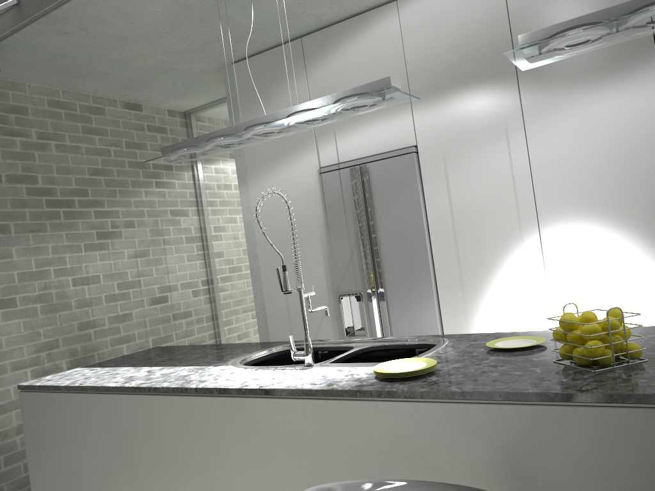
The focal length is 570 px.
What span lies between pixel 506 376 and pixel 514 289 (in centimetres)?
179

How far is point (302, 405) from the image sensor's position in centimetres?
192

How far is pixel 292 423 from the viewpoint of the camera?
195 cm

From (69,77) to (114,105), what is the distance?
636 millimetres

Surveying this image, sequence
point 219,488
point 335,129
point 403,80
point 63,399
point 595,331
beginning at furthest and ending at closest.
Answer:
point 335,129
point 403,80
point 63,399
point 219,488
point 595,331

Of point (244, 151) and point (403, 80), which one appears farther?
point (244, 151)

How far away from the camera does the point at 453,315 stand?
142 inches

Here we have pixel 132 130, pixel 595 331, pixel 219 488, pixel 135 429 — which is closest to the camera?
pixel 595 331

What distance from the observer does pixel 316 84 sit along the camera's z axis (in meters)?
4.04

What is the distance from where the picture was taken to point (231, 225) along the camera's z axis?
5.39 metres

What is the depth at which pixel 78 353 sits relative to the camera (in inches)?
171

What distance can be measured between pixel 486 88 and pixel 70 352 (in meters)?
3.50

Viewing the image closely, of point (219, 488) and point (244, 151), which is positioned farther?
point (244, 151)

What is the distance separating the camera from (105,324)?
15.0ft

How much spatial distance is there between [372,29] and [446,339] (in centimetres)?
228

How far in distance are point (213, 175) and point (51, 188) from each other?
1545mm

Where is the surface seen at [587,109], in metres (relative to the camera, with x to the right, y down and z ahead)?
(1.43, -0.75, 3.12)

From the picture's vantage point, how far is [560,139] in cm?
321

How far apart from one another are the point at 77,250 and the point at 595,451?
403 cm

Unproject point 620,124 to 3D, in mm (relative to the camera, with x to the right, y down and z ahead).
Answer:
(1569, -650, 3042)

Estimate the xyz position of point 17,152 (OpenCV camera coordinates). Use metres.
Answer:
(-2.26, -0.68, 4.14)

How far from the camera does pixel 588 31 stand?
1.90 m

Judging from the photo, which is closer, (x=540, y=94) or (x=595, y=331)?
(x=595, y=331)
